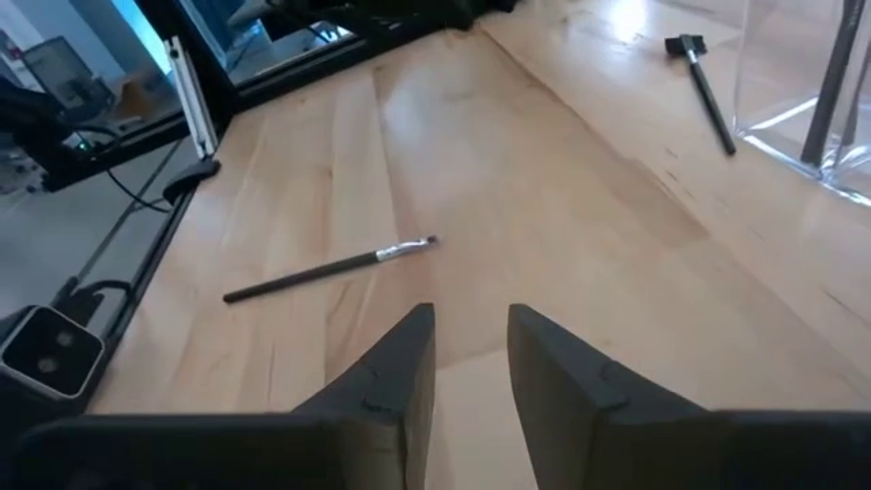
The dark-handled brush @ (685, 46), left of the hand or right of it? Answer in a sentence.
The side of the gripper that the dark-handled brush @ (685, 46) is on is the right.
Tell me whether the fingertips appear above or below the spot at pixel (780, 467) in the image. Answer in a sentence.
The fingertips appear above the spot at pixel (780, 467) in the image.
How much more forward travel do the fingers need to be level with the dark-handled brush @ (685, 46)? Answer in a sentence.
The axial distance from the jaws to the dark-handled brush @ (685, 46) is 24.4 centimetres.
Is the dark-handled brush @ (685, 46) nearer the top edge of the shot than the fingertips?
Yes.
